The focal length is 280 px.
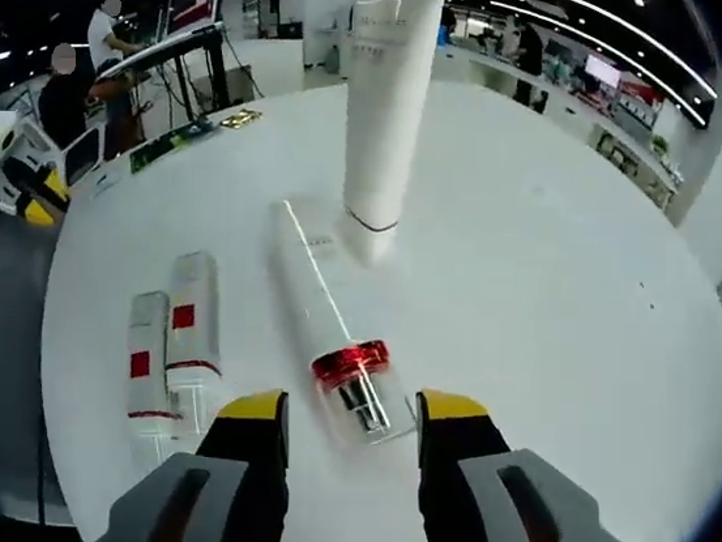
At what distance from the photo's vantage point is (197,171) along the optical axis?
0.275 m

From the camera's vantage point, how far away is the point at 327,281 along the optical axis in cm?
19.3

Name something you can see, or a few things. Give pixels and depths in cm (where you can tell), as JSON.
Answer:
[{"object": "round white table", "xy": [559, 290], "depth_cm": 20.5}, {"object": "upright white tube", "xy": [389, 95], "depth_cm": 11.2}, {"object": "clear bottle", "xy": [324, 311]}]

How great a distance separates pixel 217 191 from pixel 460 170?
279 millimetres

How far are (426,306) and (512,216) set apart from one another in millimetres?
163

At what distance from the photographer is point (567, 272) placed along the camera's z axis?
0.723ft

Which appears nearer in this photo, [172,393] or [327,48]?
[172,393]

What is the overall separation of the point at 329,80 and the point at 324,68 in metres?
0.614

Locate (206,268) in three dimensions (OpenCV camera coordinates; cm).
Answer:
(-10.0, -0.2, 16.1)

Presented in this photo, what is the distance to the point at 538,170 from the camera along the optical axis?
0.353 m

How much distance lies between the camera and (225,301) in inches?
6.91

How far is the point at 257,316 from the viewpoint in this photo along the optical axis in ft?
0.562

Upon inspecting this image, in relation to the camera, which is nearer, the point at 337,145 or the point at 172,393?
the point at 172,393

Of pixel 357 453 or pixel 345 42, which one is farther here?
pixel 345 42

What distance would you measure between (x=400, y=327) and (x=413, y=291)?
30 millimetres

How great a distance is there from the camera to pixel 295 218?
231 mm

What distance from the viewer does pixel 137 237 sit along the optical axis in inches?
8.11

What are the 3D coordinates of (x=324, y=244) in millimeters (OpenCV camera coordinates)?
(-28, -20, 214)
